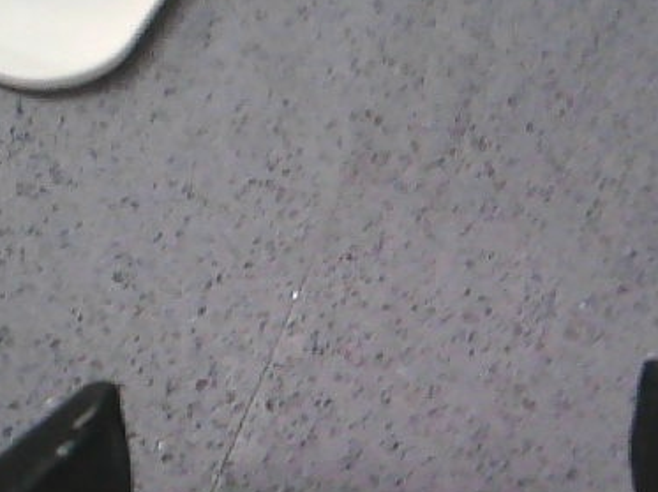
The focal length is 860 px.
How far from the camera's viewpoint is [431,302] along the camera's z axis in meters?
0.294

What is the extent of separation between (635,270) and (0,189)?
0.732ft

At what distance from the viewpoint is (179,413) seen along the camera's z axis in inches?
10.58

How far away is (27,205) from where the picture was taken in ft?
0.981

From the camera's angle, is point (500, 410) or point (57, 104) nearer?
point (500, 410)

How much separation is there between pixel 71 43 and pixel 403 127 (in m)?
0.129

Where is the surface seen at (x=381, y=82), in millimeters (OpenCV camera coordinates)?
(21, -65, 339)

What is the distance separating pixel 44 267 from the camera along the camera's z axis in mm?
288

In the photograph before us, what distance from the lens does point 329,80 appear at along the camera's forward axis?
337 millimetres

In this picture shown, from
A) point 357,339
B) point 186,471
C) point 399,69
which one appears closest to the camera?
point 186,471

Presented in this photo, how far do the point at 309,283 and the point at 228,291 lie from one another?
2.7 cm

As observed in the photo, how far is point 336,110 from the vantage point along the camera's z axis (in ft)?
1.083

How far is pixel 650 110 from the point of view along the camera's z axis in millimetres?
345

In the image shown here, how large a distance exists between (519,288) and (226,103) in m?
0.129

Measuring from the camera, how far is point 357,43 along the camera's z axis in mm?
348

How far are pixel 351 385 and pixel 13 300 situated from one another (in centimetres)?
11.0

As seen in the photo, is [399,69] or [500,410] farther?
[399,69]

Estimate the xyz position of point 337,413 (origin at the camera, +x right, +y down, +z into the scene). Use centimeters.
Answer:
(0.3, 5.2, 27.3)

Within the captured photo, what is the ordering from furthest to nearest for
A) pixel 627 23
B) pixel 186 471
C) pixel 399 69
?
pixel 627 23, pixel 399 69, pixel 186 471

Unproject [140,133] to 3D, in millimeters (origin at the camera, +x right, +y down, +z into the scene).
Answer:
(-68, -41, 317)

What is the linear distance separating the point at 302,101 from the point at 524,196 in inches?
3.63

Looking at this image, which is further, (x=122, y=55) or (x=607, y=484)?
(x=122, y=55)

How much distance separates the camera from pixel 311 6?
0.355m
